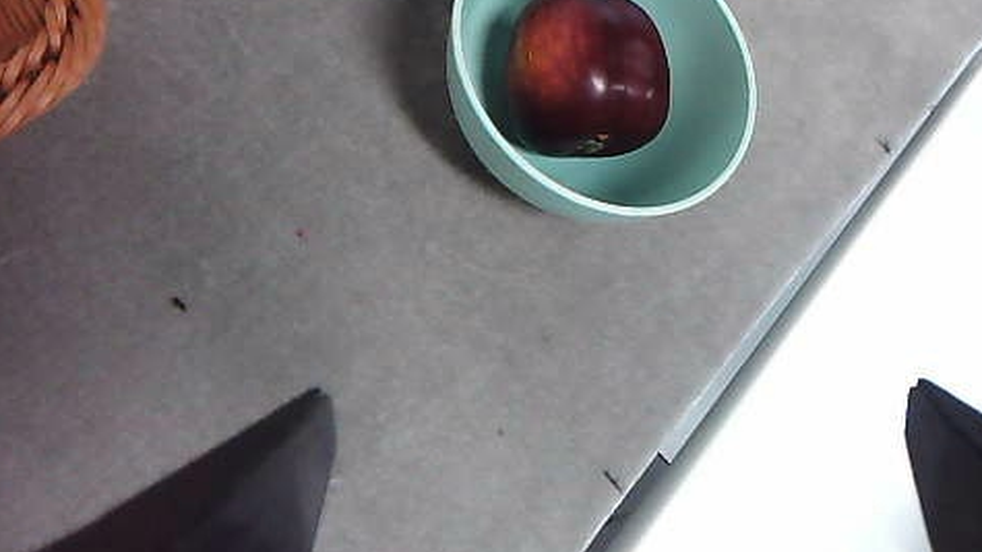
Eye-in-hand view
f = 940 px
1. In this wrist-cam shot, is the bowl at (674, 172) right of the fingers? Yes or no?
yes
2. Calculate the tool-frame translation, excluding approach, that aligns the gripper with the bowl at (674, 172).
right by 1.9 cm, then down by 5.1 cm
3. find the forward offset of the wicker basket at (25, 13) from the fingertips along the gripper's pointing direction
14.9 cm
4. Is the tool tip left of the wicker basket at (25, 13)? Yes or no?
no
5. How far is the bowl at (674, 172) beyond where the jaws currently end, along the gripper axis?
23.7 cm
